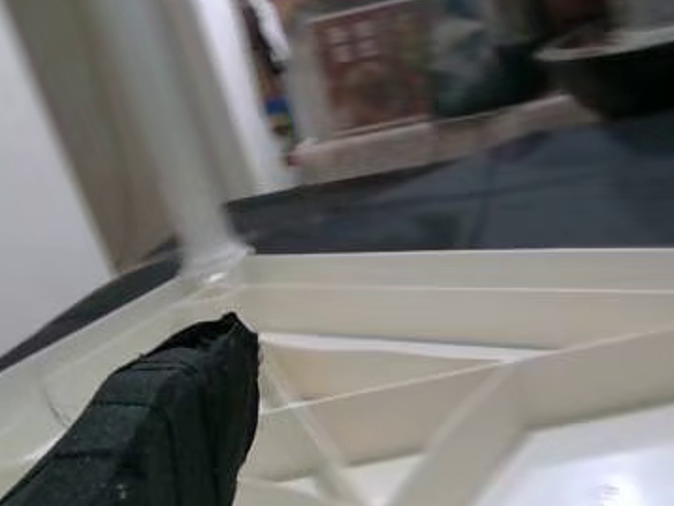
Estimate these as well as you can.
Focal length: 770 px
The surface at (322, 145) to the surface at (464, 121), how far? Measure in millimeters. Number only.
232
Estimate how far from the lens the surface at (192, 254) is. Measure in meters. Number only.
0.565
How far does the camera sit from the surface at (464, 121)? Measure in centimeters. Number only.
112.9
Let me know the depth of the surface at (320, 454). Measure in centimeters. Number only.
29.4
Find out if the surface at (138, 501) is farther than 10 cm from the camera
no
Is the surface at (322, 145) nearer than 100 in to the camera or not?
yes
